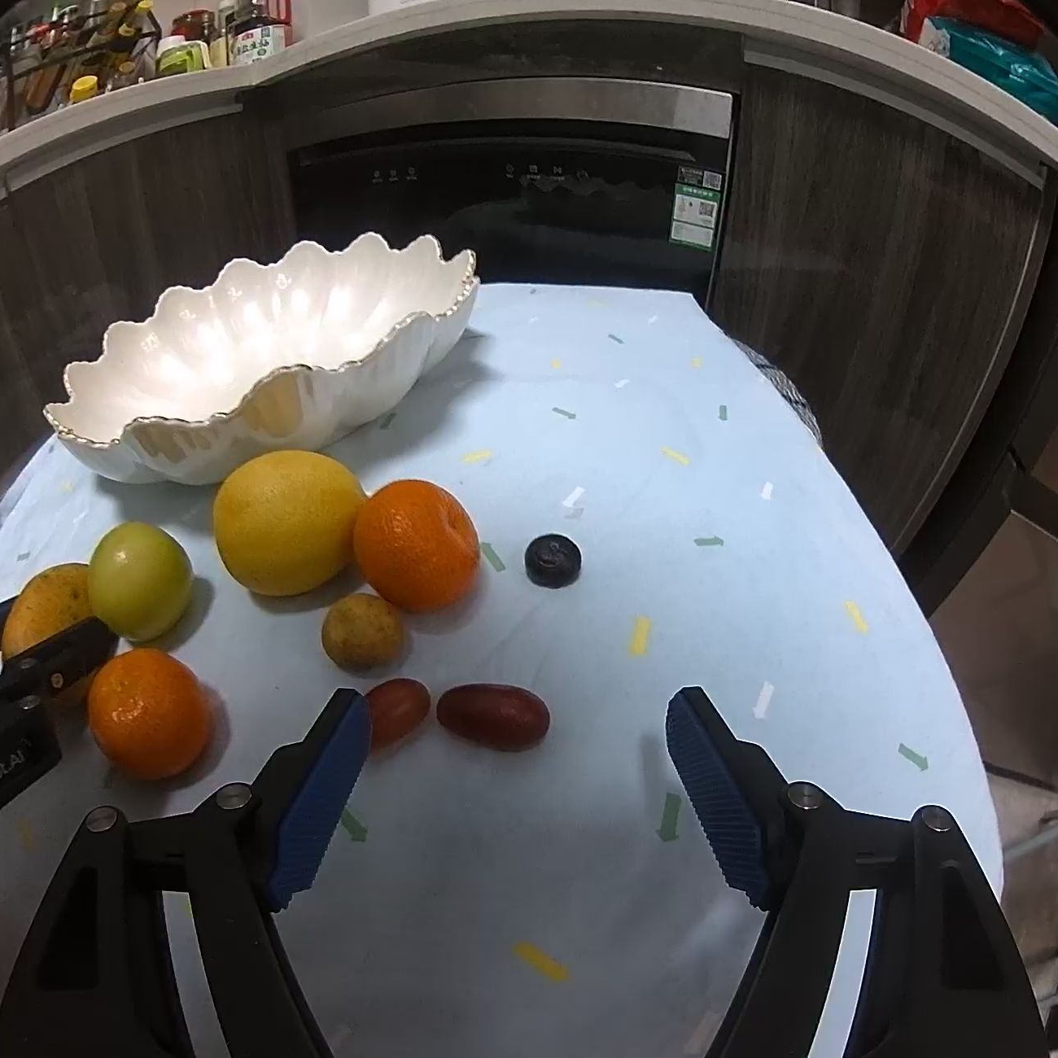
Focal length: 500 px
Operator: From this photo, how wide is the blueberry? Tell me briefly.
Robot: 21 millimetres
Operator: What's the depth to the green fruit at <142, 574>? Tell me briefly.
Robot: Roughly 146 millimetres from the viewpoint.
